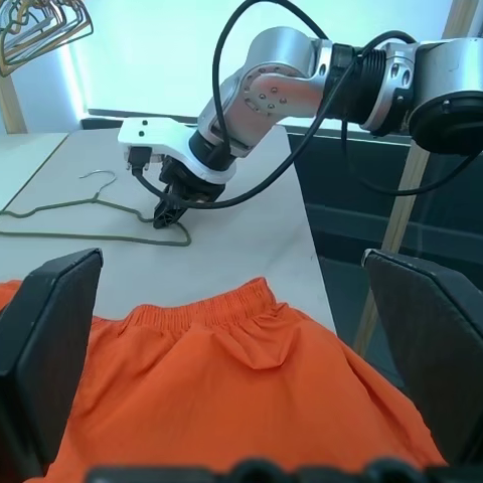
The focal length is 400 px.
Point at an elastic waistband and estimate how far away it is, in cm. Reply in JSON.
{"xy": [253, 299], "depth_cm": 30.8}
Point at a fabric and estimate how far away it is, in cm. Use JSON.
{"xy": [228, 377], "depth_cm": 26.1}
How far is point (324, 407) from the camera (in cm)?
23.6
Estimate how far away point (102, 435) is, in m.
0.243
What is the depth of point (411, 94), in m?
0.301
